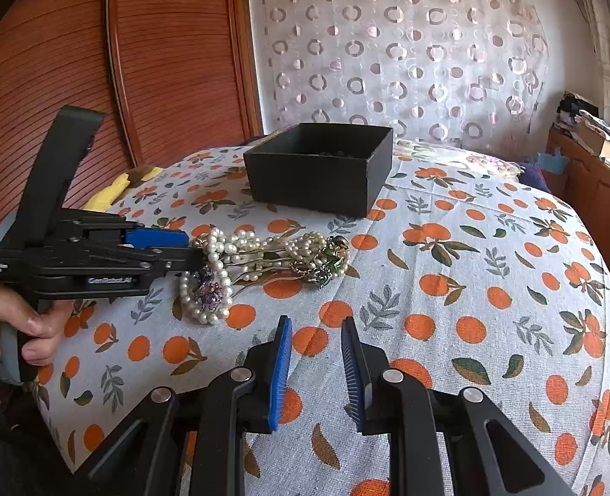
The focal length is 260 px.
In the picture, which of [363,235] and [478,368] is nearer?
[478,368]

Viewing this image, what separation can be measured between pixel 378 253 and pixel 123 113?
97.2 centimetres

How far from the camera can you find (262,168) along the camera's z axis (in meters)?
0.248

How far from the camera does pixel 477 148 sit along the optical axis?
162.7cm

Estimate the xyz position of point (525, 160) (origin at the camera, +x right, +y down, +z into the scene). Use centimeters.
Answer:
(158.8, -66.7, 134.6)

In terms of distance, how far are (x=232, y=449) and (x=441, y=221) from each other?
0.780 ft

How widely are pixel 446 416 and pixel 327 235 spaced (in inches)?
6.87

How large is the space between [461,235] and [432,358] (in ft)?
0.416

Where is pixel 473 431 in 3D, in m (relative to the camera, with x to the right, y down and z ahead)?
(0.044, 0.048, 0.046)

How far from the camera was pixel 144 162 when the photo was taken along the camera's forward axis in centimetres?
83.2

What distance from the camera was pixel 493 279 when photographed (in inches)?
6.31

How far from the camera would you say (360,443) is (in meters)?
0.096

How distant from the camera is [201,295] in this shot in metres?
0.168

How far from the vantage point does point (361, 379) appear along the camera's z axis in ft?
0.247

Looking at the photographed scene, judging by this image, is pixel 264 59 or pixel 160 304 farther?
pixel 264 59

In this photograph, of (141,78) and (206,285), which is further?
(141,78)

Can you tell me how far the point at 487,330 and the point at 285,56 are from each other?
7.822ft

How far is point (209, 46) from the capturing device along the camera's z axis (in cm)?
90.8

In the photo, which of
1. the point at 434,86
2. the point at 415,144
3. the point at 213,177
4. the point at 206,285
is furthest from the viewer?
the point at 434,86

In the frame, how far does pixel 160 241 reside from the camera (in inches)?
8.05

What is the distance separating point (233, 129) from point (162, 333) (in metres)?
1.320

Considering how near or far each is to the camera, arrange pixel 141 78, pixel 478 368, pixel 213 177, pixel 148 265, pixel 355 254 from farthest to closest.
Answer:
1. pixel 141 78
2. pixel 213 177
3. pixel 355 254
4. pixel 148 265
5. pixel 478 368

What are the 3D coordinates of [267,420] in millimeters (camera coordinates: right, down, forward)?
(-11, 47, 61)
